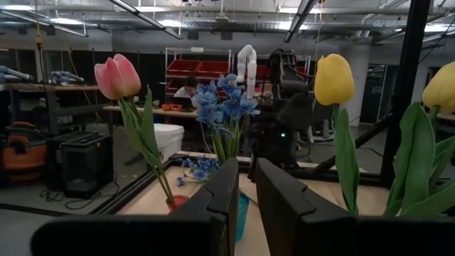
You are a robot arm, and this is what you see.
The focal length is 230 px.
Q: The pink tulip near (116,74): how wide, in millimeters? Tell me briefly.
A: The real-world width of the pink tulip near (116,74) is close to 48 millimeters.
